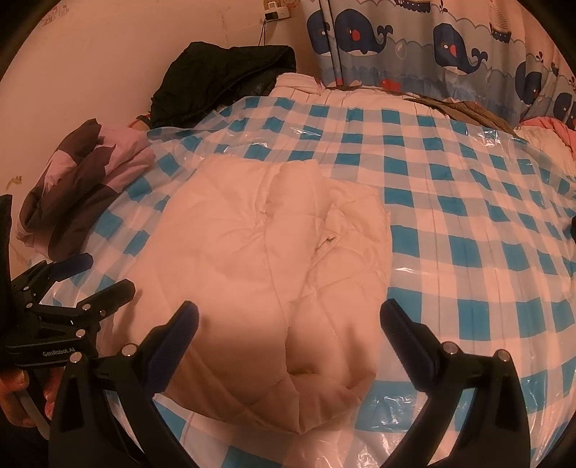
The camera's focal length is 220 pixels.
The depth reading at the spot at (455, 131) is 376 millimetres.
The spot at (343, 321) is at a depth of 152 millimetres.
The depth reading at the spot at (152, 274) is 169 millimetres.
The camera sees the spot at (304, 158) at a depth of 435 millimetres.
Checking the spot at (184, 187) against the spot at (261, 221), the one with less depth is the spot at (261, 221).
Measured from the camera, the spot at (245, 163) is 246 millimetres away.
